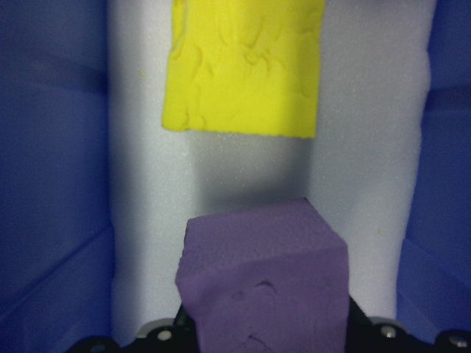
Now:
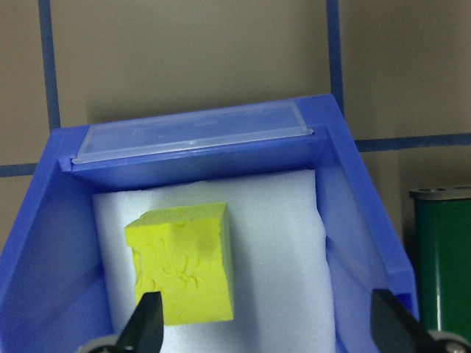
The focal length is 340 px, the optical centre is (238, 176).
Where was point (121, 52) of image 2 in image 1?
out of view
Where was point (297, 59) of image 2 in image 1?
out of view
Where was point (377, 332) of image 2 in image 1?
on the gripper
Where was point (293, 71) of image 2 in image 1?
out of view
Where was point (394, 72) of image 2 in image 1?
out of view
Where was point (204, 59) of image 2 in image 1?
out of view
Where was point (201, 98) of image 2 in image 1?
out of view
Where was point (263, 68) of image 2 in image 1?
out of view
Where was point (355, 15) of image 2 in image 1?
out of view
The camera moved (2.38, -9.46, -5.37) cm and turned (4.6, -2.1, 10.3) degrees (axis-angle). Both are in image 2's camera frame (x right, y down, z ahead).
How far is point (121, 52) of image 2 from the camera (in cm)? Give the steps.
Same point in image 1: out of view, so can't triangulate
Estimated depth ≈ 27.8 cm
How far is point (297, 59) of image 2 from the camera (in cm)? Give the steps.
Same point in image 1: out of view, so can't triangulate
Estimated depth ≈ 27.2 cm
